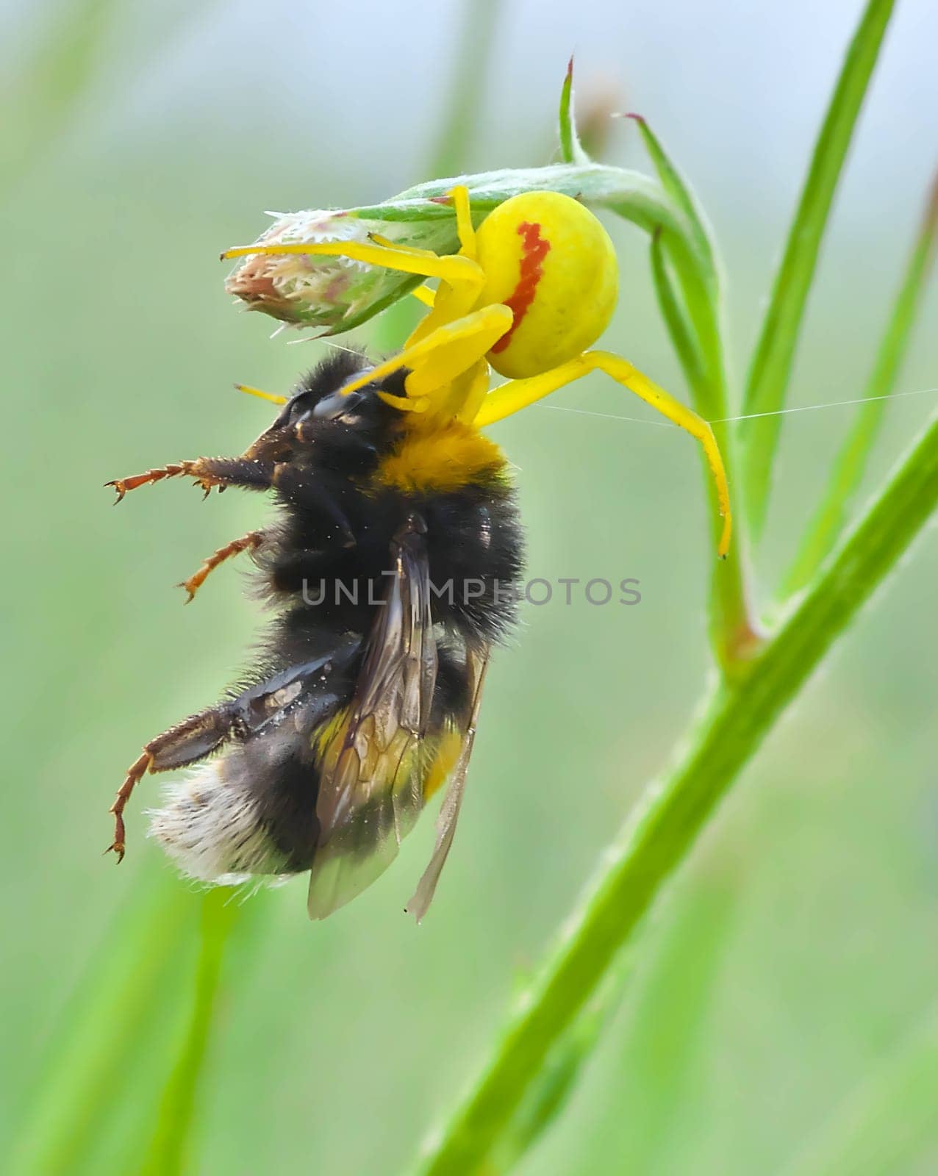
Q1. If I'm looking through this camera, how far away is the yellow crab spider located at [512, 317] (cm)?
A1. 5.0 cm

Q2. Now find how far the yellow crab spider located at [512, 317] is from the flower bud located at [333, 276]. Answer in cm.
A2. 0.6 cm

